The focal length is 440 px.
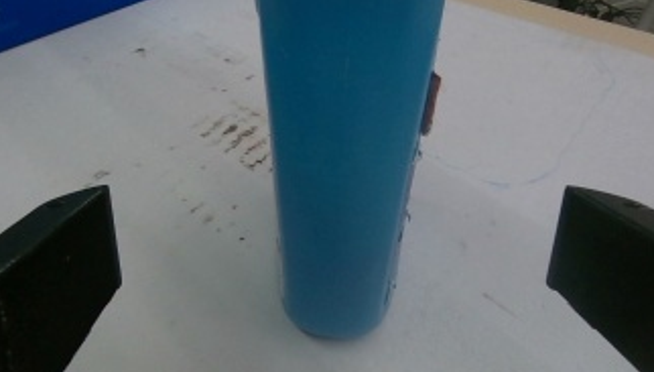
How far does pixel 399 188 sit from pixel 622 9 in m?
2.18

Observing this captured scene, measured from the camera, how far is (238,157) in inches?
10.00

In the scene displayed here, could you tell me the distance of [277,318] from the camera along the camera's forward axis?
0.606ft

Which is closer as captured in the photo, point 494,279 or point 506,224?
point 494,279

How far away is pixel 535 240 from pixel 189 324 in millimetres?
163

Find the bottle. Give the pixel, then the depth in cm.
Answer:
[350,135], 10.7 cm

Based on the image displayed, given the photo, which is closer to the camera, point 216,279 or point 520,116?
point 216,279

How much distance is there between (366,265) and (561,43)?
0.994 feet

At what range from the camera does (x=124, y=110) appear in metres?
0.28

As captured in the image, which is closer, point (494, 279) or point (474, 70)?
point (494, 279)

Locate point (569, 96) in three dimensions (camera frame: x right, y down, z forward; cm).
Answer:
(16.0, -5.9, 30.3)

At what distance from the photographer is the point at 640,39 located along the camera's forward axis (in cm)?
39.2

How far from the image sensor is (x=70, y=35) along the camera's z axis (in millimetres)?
360

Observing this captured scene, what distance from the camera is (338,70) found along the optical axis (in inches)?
3.77

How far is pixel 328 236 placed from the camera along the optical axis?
0.434ft

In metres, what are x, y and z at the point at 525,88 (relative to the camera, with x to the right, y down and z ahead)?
(0.134, -0.066, 0.309)

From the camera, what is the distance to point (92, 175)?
0.790 feet

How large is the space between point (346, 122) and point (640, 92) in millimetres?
291
